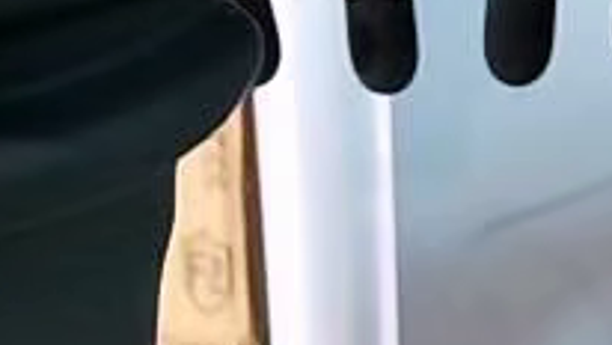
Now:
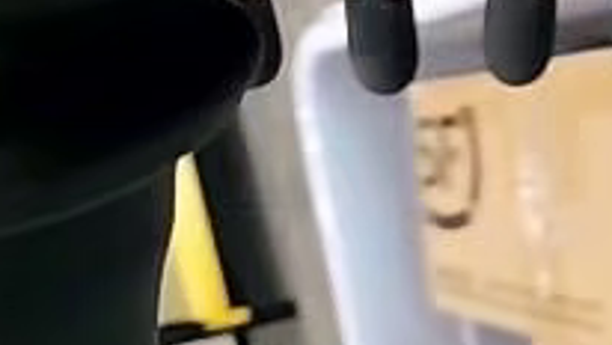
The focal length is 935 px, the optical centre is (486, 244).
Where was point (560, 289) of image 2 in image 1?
hidden
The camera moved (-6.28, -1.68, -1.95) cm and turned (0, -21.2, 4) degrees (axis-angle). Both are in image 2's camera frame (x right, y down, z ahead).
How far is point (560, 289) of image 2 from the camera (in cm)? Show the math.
Same point in image 1: hidden, so can't triangulate
Depth by eye ≈ 42.3 cm
